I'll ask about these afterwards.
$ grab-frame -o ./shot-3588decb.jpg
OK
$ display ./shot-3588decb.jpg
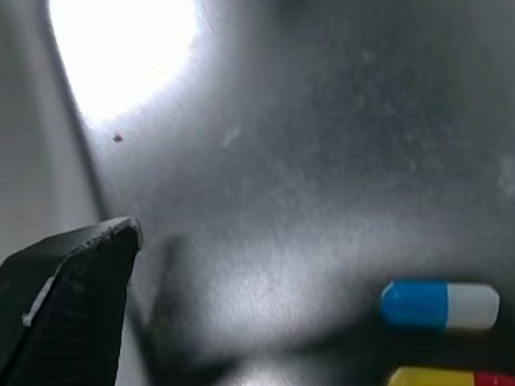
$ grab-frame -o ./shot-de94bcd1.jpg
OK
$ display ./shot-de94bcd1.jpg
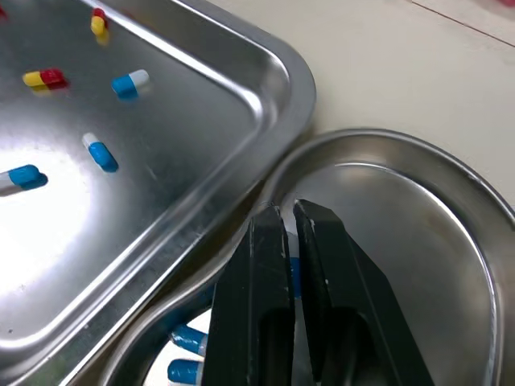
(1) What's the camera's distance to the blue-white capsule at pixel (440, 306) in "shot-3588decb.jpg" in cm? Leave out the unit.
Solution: 10.9
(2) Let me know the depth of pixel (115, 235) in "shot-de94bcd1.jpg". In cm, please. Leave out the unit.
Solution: 13.7
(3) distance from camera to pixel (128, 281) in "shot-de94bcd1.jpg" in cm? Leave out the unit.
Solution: 10.8
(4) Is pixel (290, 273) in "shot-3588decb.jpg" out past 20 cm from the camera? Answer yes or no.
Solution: no
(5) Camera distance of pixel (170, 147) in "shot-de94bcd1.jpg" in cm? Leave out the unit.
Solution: 16.1
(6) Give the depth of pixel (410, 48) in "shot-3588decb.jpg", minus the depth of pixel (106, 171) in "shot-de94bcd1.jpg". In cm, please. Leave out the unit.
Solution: -2.5
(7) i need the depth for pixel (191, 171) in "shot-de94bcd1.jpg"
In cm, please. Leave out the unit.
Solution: 15.3
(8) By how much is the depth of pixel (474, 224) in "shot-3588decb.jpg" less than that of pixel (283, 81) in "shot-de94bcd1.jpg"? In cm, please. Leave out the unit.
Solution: 4.3
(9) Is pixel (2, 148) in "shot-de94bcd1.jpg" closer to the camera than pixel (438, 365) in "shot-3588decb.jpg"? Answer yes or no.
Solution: no
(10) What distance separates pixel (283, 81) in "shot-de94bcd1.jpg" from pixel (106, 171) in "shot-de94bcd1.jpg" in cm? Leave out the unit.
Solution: 9.8
